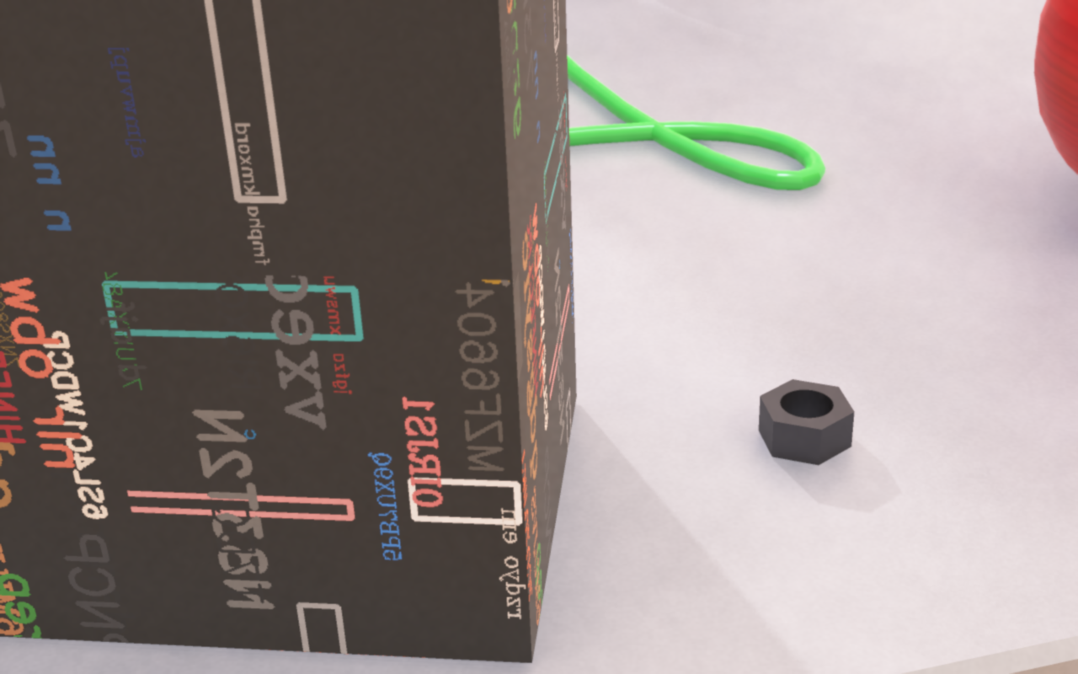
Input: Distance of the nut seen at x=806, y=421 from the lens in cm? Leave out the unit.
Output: 22.5
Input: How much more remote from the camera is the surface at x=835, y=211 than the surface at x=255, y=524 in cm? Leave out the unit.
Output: 12.0
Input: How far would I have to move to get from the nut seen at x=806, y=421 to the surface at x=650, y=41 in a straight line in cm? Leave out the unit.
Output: 19.8
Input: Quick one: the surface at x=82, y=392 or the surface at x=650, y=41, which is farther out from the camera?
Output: surface at x=650, y=41
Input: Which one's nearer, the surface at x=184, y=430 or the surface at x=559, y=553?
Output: surface at x=184, y=430
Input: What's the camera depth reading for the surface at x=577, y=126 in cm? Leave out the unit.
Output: 34.9
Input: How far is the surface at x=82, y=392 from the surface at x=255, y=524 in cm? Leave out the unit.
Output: 2.6
